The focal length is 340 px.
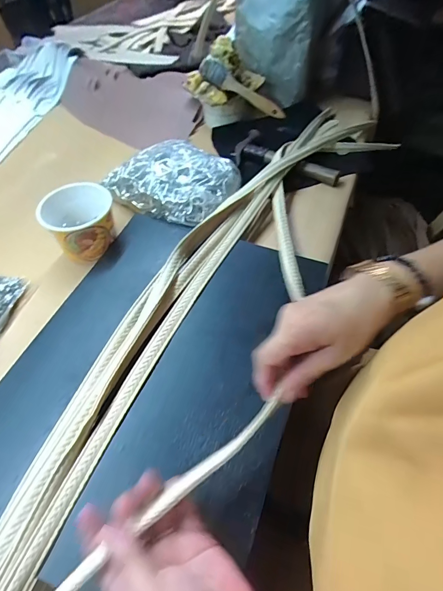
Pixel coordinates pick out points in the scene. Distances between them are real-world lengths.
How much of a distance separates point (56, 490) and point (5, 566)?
5.8 cm

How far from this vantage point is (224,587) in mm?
230

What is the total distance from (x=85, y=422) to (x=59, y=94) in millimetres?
774

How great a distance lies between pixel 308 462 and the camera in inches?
16.22

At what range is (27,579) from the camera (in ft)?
0.89

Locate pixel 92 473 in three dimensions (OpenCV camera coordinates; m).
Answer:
(-0.120, 0.166, 0.319)

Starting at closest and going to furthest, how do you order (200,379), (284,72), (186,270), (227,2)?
(200,379) → (186,270) → (284,72) → (227,2)

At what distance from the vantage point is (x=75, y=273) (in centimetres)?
48.4

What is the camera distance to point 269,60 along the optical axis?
0.65 metres

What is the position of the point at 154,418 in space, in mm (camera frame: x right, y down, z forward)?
(-68, 124, 345)

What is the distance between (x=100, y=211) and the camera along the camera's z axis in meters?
0.51

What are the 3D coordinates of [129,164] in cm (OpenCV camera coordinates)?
(-14.6, -20.8, 54.0)

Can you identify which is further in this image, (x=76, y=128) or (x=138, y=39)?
(x=138, y=39)

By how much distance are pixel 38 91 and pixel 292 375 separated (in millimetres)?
860

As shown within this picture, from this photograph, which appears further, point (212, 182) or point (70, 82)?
point (70, 82)

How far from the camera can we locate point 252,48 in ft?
2.14

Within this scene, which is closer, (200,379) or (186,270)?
(200,379)

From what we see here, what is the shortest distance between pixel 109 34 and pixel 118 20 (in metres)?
0.06

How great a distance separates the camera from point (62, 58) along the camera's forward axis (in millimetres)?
782

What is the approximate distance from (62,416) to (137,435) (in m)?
0.08

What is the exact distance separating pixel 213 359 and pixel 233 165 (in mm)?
315

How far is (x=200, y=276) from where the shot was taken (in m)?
0.44

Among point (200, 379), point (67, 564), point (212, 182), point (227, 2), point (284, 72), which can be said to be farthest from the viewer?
point (227, 2)
